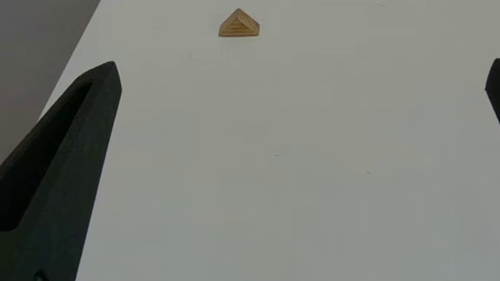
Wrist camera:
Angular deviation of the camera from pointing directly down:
44°
